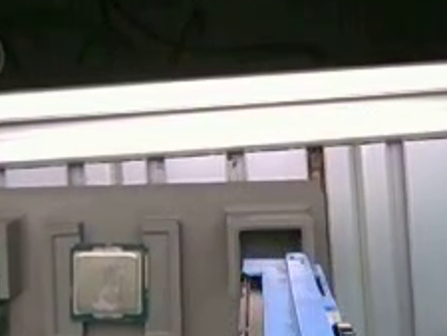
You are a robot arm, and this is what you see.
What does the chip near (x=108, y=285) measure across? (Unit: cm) Best guess: 3.5cm.
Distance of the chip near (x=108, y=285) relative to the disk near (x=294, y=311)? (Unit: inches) Approximately 8.1in.
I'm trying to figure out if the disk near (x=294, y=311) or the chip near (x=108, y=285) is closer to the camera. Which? the disk
